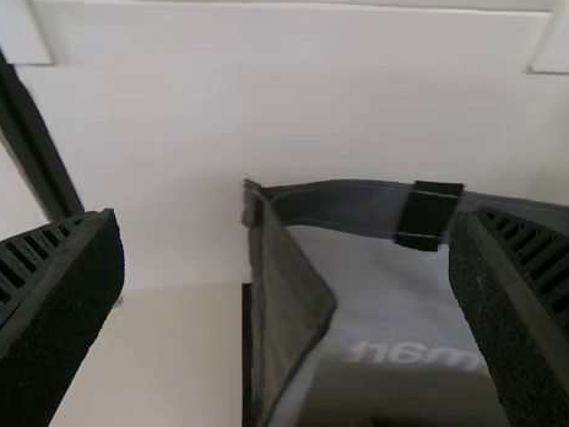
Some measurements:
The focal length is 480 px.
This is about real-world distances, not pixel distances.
What's the spatial distance between the spot at pixel [446, 9] and the spot at pixel [459, 71]?
2.3 inches
If I drew a straight line from the spot at pixel [346, 103] to the spot at pixel [135, 178], how long would it be?
8.6 inches
What's the camera's distance to the spot at pixel [3, 12]?
13.2 inches
The spot at pixel [346, 103] and the spot at pixel [456, 16]: which one is nearer to the camera?
the spot at pixel [456, 16]
What distance is the spot at pixel [456, 65] from the camera at?
15.3 inches
Would you say the spot at pixel [446, 9] or the spot at pixel [135, 178] is farther from the camera?
the spot at pixel [135, 178]
The spot at pixel [459, 71] — depth?
15.5 inches
Can you estimate how far the spot at pixel [3, 12] is from the spot at pixel [456, 65]?
13.4 inches
